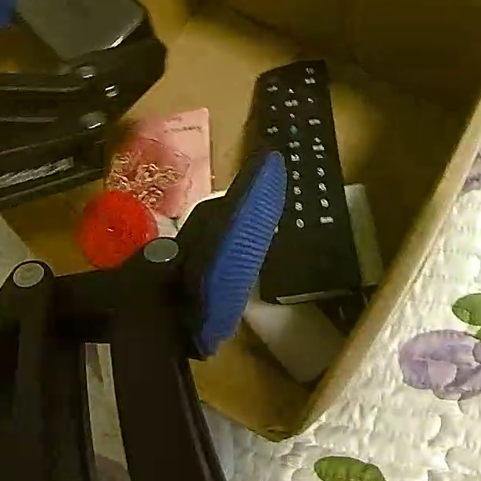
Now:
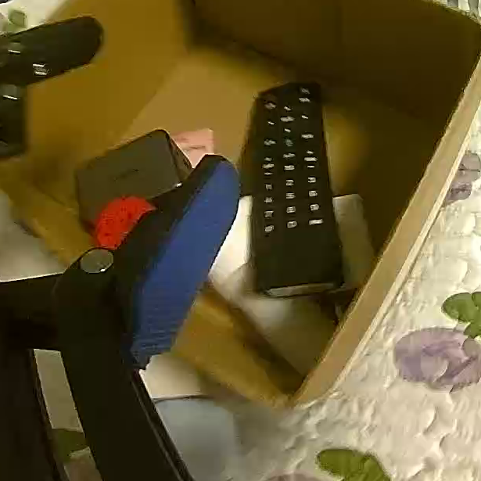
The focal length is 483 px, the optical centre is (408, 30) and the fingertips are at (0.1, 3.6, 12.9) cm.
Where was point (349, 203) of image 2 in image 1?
[356, 194]
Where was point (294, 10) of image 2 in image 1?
out of view
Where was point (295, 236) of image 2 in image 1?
[303, 237]
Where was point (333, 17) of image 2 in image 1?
out of view
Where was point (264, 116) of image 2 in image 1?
[267, 99]
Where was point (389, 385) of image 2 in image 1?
[393, 390]
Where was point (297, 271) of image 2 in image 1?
[305, 276]
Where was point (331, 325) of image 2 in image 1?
[335, 330]
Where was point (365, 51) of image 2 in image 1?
[376, 27]
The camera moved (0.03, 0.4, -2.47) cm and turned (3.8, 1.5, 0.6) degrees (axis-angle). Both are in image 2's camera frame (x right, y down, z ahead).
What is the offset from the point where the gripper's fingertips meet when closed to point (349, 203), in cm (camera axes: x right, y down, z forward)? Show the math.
Match in image 1: (356, 194)
Lens distortion: small
With the camera's turn undone = (356, 194) rotated by (-3.8, -1.5, -0.6) degrees = (344, 232)
Parallax in y = 232 - 203 = 29 px
Pixels from centre = 232 - 30 = 202 px
Depth = (focal length * move down - pixels from centre * move ahead) / parallax = (483 * 0.4 - 202 * (-2.47)) / 29 = (193.2 - (-498.94)) / 29 = 692.14 / 29 = 23.9 cm
Right of the camera ~ -3.1 cm
Down from the camera ~ 9.0 cm
Offset = (right, down, depth) - fingertips = (-3.1, 9.0, 23.9) - (0.1, 3.6, 12.9) = (-3.2, 5.4, 11.0) cm
Would closing now pinch that exact spot? no
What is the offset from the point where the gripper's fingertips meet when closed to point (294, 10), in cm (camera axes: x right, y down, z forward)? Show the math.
Match in image 1: out of view, so can't triangulate
Depth by eye ~ 28.2 cm
Right of the camera = (x - centre x) * depth / focal length = (294 - 408) * 28.2 / 483 = -6.7 cm
Down from the camera = (y - centre y) * depth / focal length = (10 - 30) * 28.2 / 483 = -1.2 cm
Offset = (right, down, depth) - fingertips = (-6.7, -1.2, 28.2) - (0.1, 3.6, 12.9) = (-6.8, -4.8, 15.3) cm
Would closing now pinch that exact spot? no
